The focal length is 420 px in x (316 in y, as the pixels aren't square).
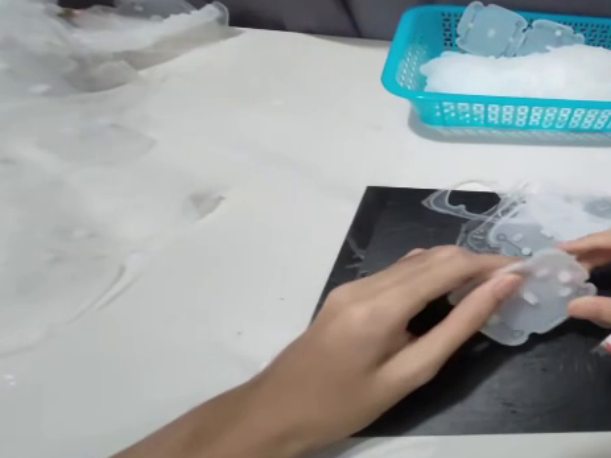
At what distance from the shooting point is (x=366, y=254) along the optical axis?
32.0 cm

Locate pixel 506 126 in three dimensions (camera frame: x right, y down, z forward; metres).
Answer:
(0.155, -0.120, 0.354)

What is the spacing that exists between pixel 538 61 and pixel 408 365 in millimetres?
373

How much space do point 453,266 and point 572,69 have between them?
12.45 inches

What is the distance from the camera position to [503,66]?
378mm

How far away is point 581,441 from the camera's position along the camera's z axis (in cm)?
19.4

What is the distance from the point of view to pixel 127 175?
16.66 inches

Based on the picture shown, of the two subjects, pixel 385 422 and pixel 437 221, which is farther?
pixel 437 221

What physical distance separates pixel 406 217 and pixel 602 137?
0.210m

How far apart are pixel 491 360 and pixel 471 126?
0.853 ft

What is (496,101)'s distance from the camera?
1.068ft

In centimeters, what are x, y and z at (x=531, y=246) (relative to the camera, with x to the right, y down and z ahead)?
(14.0, 2.2, 27.8)

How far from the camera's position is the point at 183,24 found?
1.711 feet

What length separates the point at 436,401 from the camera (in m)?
0.250

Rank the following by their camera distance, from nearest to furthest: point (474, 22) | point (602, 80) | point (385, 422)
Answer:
point (385, 422) → point (602, 80) → point (474, 22)

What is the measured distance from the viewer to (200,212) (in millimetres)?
384

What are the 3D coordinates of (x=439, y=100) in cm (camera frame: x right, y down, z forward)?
(9.1, -13.9, 34.3)

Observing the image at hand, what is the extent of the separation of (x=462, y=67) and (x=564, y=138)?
0.146m

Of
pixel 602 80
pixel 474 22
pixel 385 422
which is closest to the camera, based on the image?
pixel 385 422

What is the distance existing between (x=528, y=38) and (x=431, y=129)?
0.630 ft

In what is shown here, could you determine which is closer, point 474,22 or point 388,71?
point 388,71

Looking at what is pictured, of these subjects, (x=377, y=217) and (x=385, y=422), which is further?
(x=377, y=217)

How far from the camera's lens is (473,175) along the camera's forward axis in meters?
0.337
